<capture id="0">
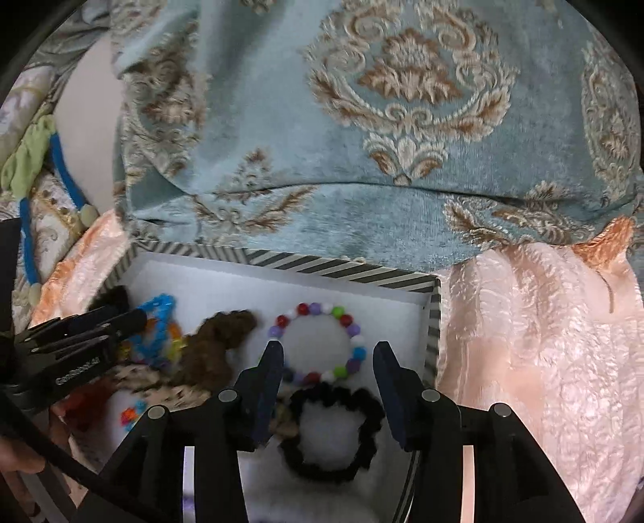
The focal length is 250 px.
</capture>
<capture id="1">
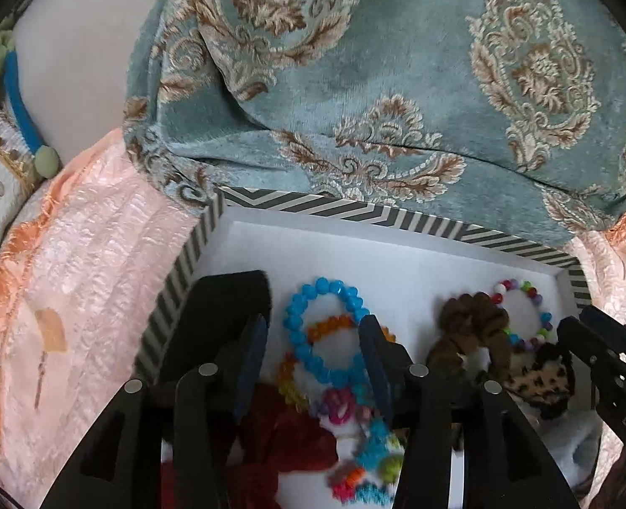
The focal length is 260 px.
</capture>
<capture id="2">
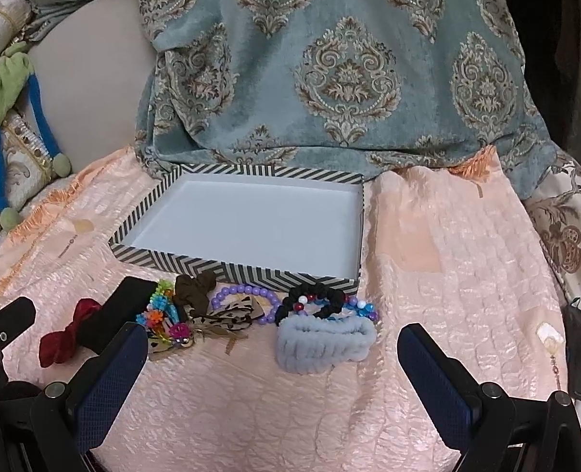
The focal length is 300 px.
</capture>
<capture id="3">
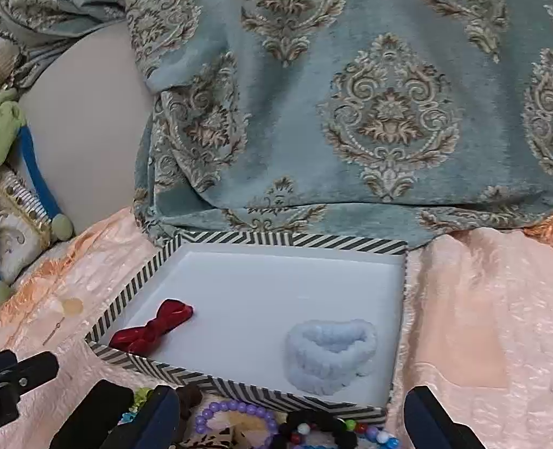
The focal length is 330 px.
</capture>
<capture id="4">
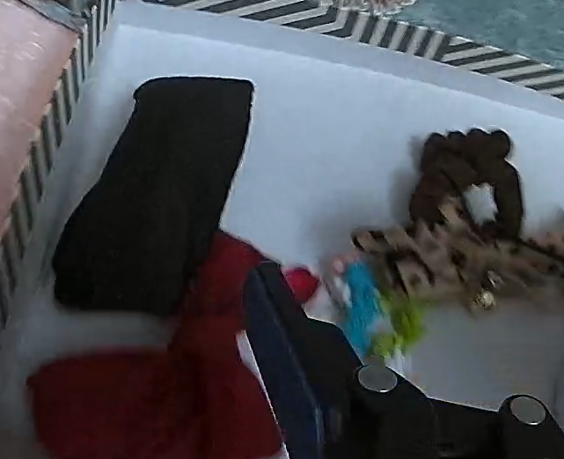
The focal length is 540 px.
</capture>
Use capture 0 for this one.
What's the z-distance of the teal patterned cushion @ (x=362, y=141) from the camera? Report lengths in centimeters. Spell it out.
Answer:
twenty-one centimetres
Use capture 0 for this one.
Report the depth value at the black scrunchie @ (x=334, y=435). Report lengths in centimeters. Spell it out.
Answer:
thirteen centimetres
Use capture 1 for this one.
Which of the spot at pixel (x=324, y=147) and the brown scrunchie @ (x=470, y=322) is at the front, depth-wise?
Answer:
the brown scrunchie @ (x=470, y=322)
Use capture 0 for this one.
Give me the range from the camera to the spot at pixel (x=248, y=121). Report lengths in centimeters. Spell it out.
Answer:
twenty-three centimetres
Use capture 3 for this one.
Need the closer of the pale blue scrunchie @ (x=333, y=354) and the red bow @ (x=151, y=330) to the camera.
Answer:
the pale blue scrunchie
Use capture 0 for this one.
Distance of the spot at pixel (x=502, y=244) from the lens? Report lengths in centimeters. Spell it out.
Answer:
eighteen centimetres
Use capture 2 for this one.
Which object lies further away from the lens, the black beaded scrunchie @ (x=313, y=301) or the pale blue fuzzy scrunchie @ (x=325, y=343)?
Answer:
the black beaded scrunchie
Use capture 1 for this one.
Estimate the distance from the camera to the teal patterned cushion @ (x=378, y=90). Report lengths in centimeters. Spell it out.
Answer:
twenty-one centimetres
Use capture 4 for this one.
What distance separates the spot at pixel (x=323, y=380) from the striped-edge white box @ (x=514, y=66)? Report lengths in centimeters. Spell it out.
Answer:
twenty-six centimetres
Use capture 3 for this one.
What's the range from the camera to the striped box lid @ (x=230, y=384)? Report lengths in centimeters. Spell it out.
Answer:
twenty-five centimetres
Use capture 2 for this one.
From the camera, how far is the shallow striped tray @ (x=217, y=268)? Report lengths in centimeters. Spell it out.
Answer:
thirty-two centimetres
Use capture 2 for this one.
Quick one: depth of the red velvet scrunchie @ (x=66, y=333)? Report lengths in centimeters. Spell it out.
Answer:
twenty-five centimetres
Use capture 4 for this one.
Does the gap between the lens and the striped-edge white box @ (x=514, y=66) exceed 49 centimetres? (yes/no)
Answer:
no
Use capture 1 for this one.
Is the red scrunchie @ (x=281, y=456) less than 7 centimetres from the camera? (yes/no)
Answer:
no
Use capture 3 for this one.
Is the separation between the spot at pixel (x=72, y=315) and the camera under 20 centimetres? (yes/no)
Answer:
no
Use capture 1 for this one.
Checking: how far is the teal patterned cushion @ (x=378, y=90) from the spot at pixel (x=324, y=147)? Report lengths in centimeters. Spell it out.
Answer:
eight centimetres
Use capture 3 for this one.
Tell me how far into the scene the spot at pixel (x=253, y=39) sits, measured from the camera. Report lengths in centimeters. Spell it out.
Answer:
forty-seven centimetres
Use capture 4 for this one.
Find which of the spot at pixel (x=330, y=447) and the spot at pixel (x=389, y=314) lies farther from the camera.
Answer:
the spot at pixel (x=389, y=314)
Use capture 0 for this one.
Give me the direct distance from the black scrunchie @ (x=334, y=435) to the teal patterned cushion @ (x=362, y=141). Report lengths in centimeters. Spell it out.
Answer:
twenty-five centimetres
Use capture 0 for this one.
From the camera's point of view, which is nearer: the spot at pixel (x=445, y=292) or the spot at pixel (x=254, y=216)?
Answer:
the spot at pixel (x=445, y=292)
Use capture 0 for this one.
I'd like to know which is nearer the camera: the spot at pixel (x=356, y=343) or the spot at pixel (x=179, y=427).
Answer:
the spot at pixel (x=179, y=427)
